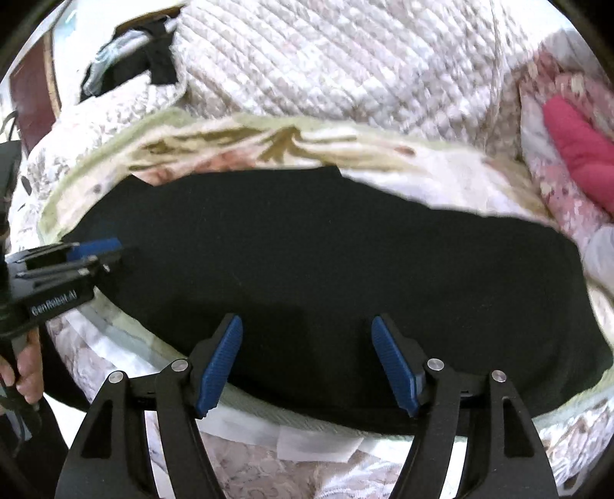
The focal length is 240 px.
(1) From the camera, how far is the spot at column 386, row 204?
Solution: The spot at column 386, row 204 sits about 206 mm away.
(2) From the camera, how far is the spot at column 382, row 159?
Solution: The spot at column 382, row 159 sits about 281 mm away.
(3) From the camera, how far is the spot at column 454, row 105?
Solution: The spot at column 454, row 105 sits about 335 mm away.
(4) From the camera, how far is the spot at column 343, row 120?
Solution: The spot at column 343, row 120 sits about 437 mm away.
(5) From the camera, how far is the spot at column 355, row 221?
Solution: The spot at column 355, row 221 sits about 190 mm away.
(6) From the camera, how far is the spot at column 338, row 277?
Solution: The spot at column 338, row 277 sits about 151 mm away.
